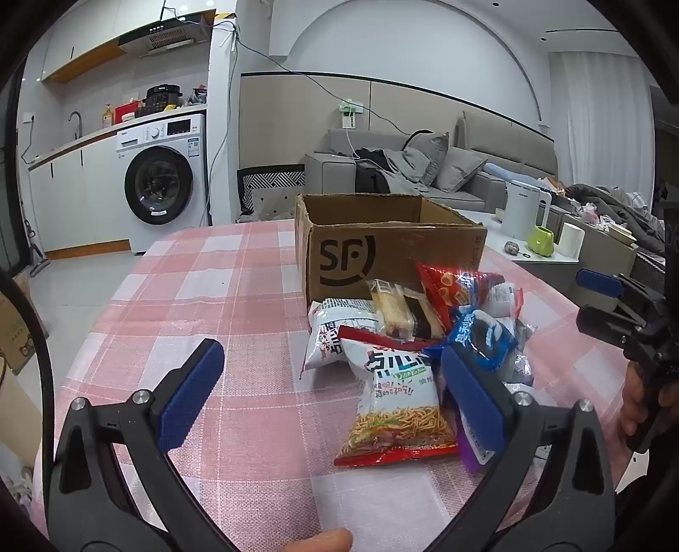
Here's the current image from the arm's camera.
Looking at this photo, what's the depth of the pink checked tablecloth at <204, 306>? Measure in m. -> Around 0.3 m.
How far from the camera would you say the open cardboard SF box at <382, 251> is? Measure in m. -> Around 0.3 m.
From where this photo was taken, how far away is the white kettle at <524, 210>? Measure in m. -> Around 1.0 m.
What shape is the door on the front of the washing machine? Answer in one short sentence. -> The door is round.
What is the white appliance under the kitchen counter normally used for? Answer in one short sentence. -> It is used for washing clothes.
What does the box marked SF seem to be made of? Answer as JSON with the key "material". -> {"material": "cardboard"}
